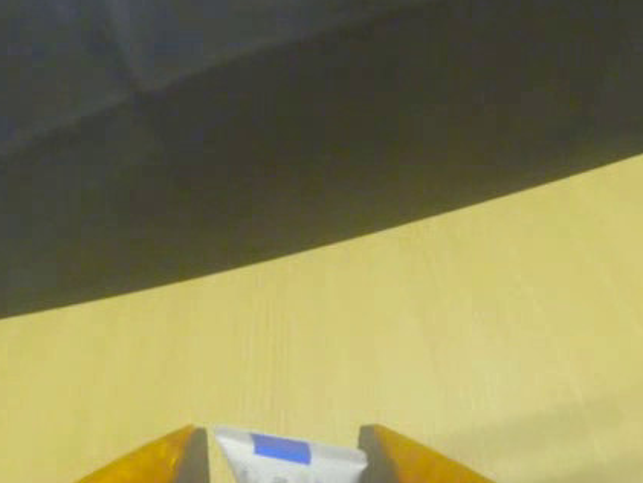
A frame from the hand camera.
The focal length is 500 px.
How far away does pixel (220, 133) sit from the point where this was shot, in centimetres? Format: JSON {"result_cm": 44.7}
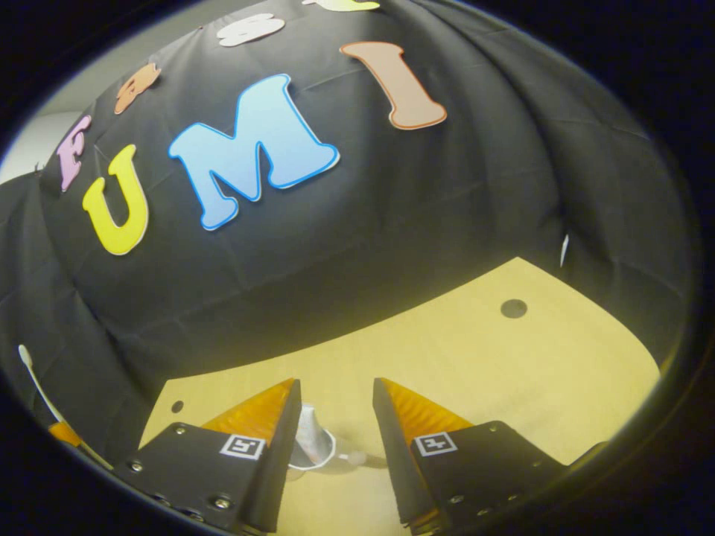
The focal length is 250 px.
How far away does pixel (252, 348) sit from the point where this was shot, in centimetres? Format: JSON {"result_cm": 59.5}
